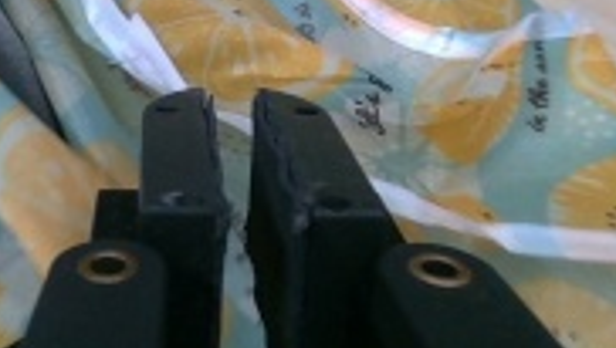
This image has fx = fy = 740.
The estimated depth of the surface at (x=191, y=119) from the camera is 10 cm.
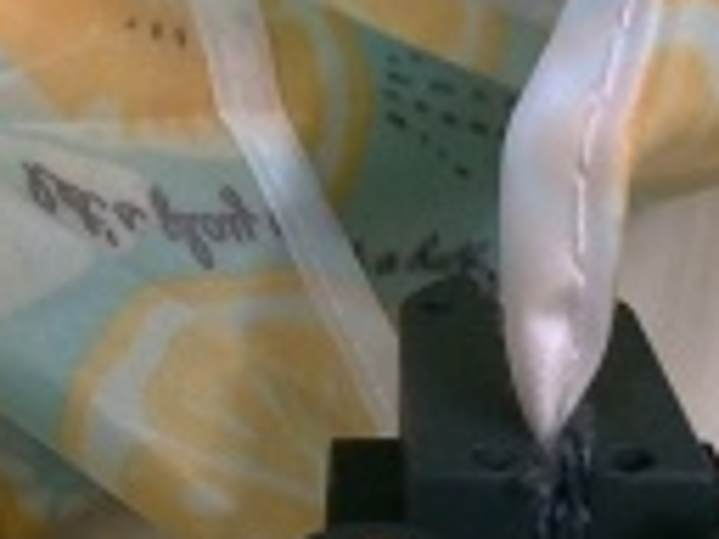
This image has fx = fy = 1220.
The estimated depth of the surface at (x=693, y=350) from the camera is 19 cm.
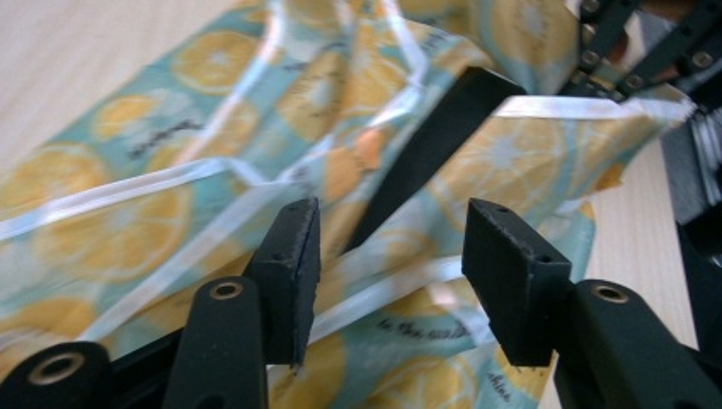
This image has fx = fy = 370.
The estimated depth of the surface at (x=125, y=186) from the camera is 18 cm.
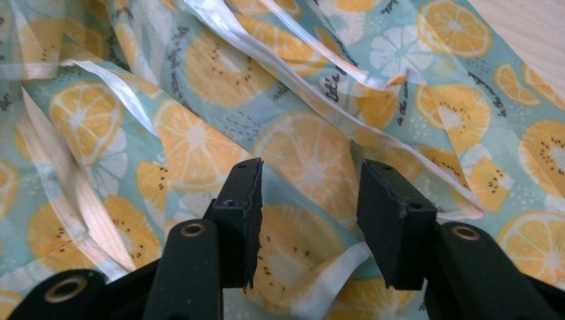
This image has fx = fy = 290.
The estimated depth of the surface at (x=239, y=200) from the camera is 7 cm.
